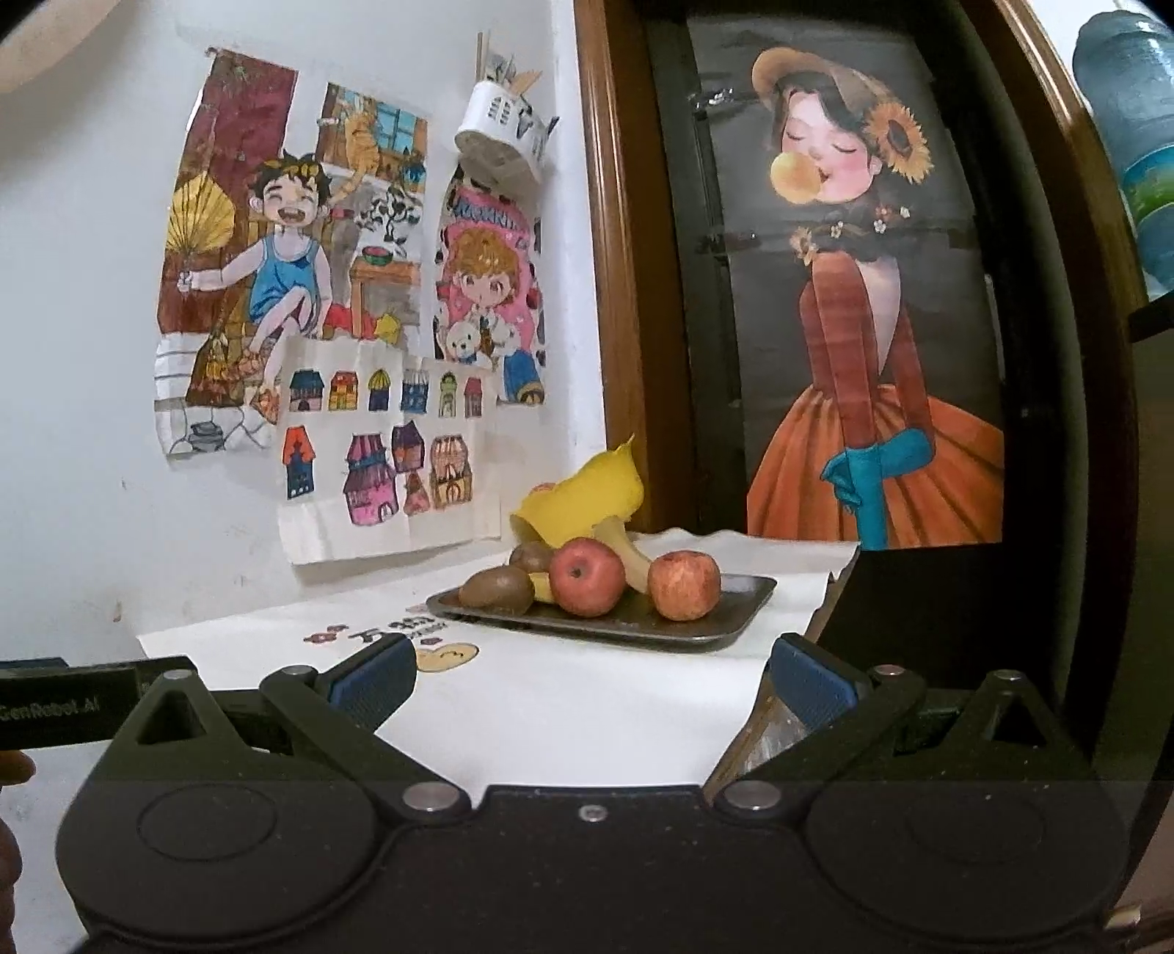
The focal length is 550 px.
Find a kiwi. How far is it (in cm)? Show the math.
Pixel: (499, 588)
Edge pixels: (464, 583), (534, 592)
Apparent size = sqrt((534 - 464)^2 + (592 - 583)^2) = 71 px
True size ≈ 6.5 cm
Depth = focal length * true size / apparent size = 550 * 6.5 / 71 = 50.4 cm
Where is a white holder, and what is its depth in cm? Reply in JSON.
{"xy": [503, 133], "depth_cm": 71.5}
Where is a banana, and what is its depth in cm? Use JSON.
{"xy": [540, 581], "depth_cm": 51.8}
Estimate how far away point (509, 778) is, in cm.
23.2
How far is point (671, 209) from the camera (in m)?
1.085
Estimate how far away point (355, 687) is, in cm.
9.8
